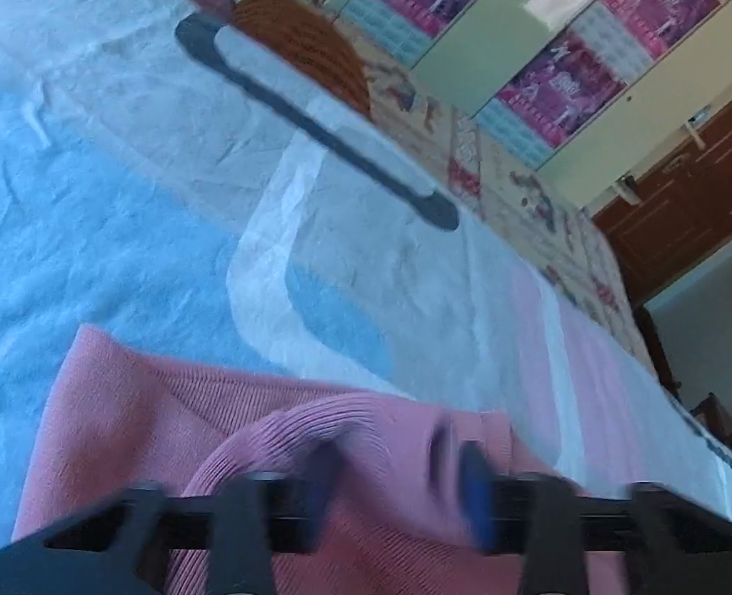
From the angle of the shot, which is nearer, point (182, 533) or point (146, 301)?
point (182, 533)

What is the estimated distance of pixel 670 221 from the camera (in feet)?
9.749

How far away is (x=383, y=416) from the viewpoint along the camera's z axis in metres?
0.157

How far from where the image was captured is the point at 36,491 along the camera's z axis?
0.380ft

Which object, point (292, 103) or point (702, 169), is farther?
point (702, 169)

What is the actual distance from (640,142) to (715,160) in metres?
0.894

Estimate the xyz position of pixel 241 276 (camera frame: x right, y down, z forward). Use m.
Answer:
(-0.052, -0.009, 0.221)

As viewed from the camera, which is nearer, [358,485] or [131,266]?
[358,485]

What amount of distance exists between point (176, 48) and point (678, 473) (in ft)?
1.674

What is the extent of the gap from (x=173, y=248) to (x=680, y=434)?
47.6 centimetres

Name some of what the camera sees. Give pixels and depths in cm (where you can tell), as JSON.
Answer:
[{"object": "patterned quilt", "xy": [503, 173], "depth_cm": 159.3}, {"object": "pink ribbed knit garment", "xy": [255, 423]}]

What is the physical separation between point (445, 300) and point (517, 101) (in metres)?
2.145

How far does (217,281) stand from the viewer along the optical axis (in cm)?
21.2

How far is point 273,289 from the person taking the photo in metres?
0.229

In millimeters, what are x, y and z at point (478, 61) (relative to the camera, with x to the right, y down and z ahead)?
(461, -1006, 2085)

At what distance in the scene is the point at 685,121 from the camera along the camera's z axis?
2.136 m

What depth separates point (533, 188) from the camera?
1700 mm

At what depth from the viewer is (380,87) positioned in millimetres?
1386
